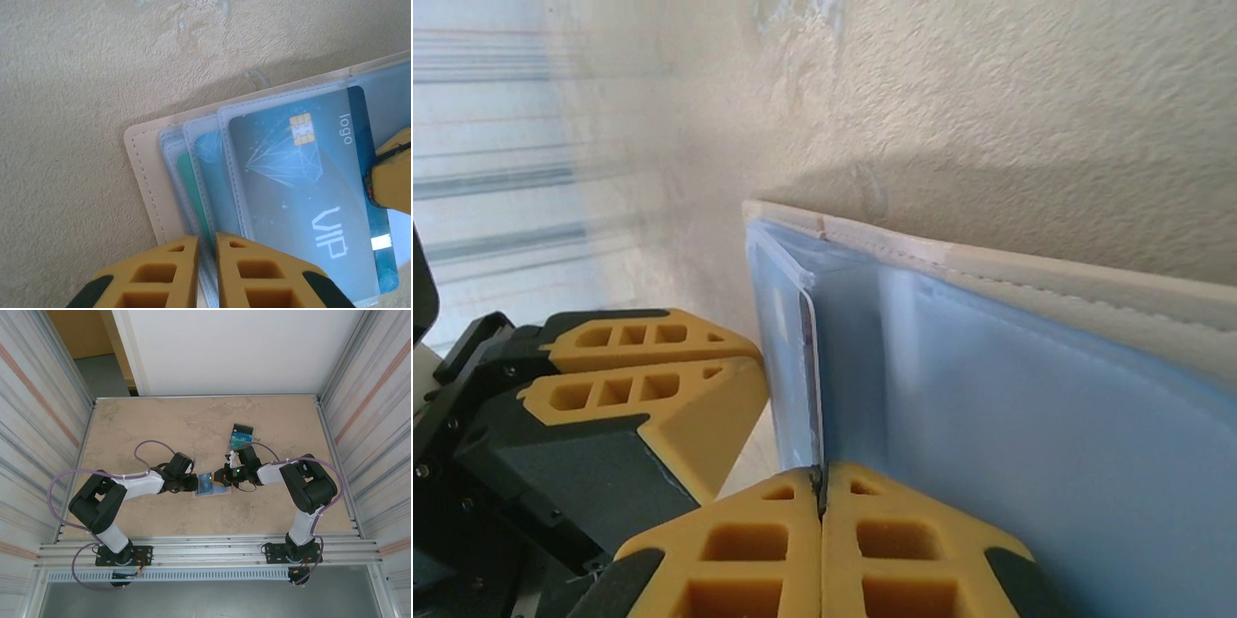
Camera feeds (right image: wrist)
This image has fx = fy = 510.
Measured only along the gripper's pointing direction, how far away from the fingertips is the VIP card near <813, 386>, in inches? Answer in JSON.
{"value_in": 0.6}
